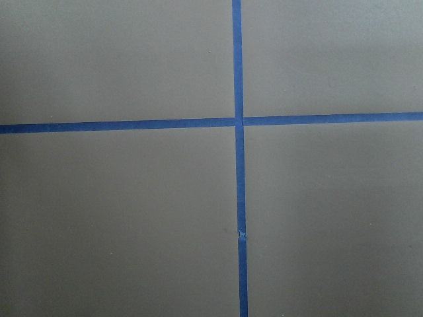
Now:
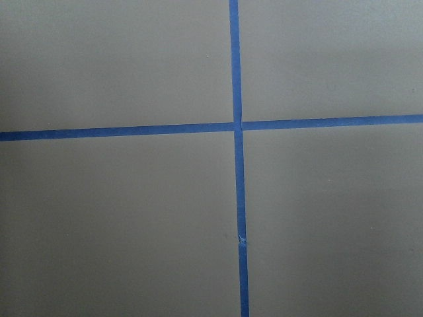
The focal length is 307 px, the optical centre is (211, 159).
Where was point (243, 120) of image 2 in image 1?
[244, 115]
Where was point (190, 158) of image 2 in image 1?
[191, 153]
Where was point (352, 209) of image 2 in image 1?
[352, 205]
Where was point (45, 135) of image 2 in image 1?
[47, 128]
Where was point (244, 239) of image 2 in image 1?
[244, 233]
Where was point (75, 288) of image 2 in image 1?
[76, 280]
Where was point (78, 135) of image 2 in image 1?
[81, 129]
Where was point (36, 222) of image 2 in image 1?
[37, 214]
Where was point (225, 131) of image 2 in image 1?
[226, 126]
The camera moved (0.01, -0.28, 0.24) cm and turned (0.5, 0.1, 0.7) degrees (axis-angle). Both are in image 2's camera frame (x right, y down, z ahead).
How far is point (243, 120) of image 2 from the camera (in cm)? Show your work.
Same point in image 1: (244, 115)
Lens distortion: small
With the camera's turn undone = (244, 115) rotated by (-0.5, -0.1, -0.7) degrees = (243, 117)
Parallax in y = 117 − 120 = -3 px, too small to triangulate
Estimated depth ≈ 35.2 cm
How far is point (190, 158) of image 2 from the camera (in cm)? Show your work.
Same point in image 1: (191, 153)
Lens distortion: small
With the camera's turn undone = (191, 153) rotated by (-0.5, -0.1, -0.7) degrees = (190, 156)
Parallax in y = 156 − 158 = -2 px, too small to triangulate
Estimated depth ≈ 35.4 cm
